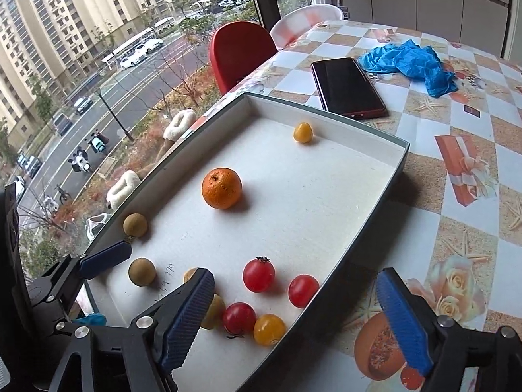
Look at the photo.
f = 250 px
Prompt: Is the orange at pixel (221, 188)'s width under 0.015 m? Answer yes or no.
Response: No.

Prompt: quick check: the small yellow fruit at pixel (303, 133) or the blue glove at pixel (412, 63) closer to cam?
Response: The small yellow fruit, by the look of it.

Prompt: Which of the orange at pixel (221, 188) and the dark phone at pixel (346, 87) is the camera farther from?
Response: I'd go with the dark phone.

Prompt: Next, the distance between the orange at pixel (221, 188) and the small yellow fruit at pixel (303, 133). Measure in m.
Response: The distance is about 0.103 m.

